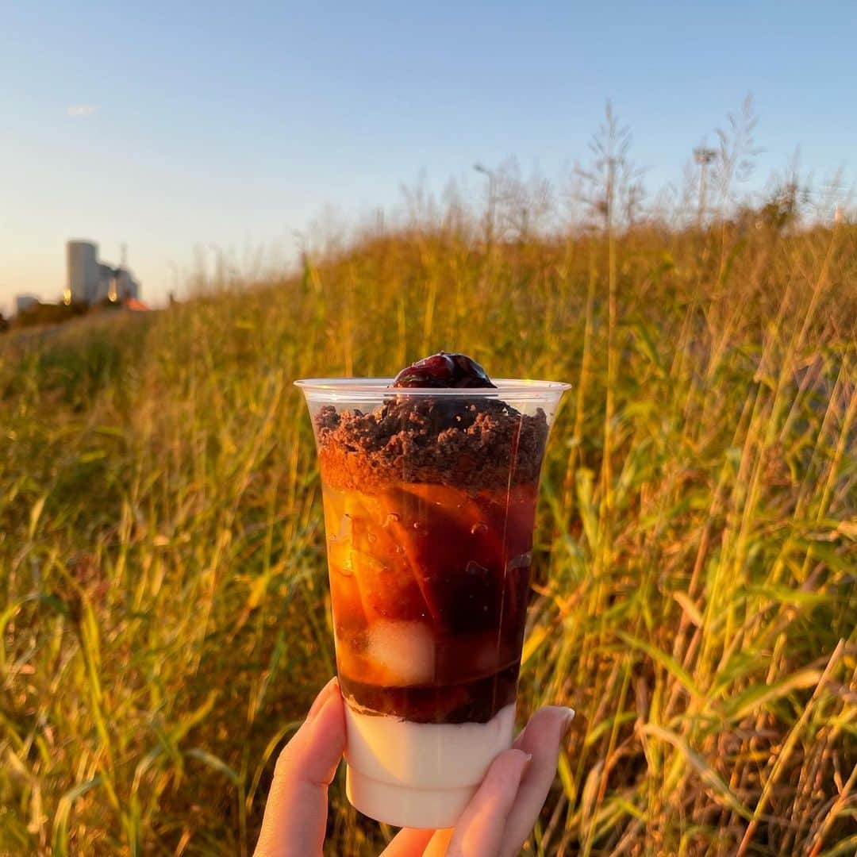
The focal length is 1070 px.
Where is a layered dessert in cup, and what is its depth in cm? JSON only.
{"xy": [428, 571], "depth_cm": 32.6}
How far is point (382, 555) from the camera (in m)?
0.330
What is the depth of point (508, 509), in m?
0.335
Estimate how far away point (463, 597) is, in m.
0.329
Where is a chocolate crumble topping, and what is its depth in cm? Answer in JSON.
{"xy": [430, 443], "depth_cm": 31.8}
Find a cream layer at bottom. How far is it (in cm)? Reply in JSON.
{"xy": [419, 766], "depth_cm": 33.6}
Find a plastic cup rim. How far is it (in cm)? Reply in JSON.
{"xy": [461, 393], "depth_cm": 31.4}
